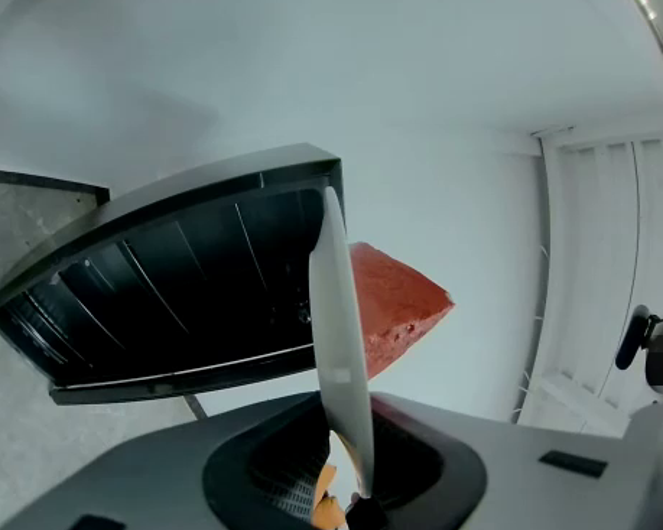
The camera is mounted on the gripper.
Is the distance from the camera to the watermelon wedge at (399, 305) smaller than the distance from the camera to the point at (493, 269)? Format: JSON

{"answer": true}

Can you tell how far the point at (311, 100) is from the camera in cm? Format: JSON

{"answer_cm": 66.8}

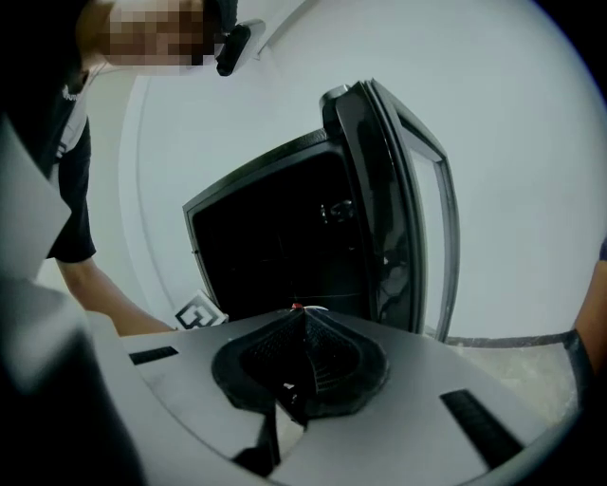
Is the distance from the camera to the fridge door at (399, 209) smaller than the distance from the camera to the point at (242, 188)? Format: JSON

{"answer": true}

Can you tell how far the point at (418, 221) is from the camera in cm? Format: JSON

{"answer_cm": 9.3}

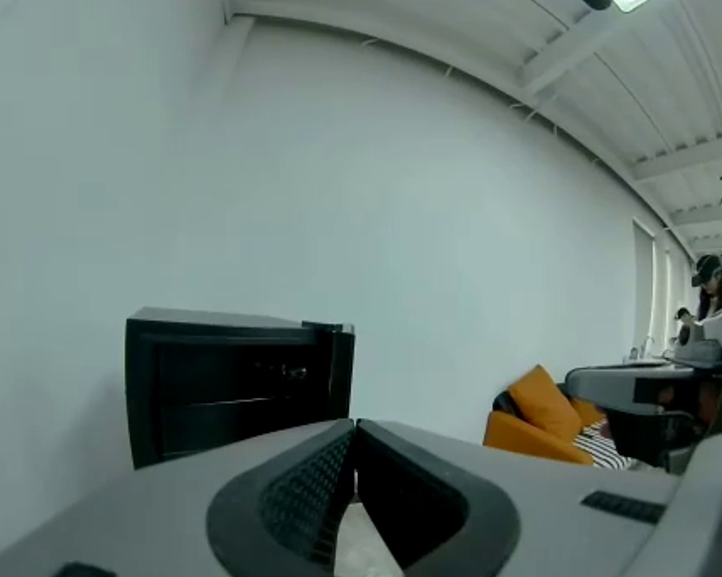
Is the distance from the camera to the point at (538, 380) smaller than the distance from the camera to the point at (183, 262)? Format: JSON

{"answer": false}

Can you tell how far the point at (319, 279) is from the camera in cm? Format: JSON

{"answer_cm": 113.4}

